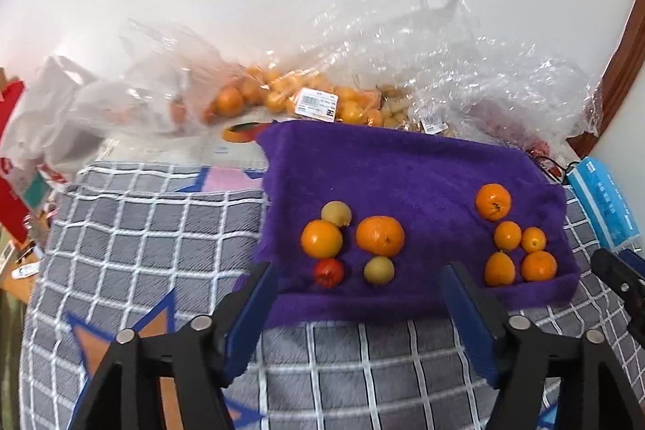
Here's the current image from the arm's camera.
If I poke the right side of the small red fruit seen at (330, 270), as seen in the image, does it move closer to the blue tissue pack?
no
If the arm must stay on the far side of the blue tissue pack from the small red fruit seen at (330, 270), which side of the blue tissue pack should it be on, right or left?
right
Does the small red fruit seen at (330, 270) fail to be nearer the lens than the blue tissue pack?
no
After mirroring the image left-to-right, which would appear higher, the small red fruit seen at (330, 270) or the blue tissue pack?
the blue tissue pack
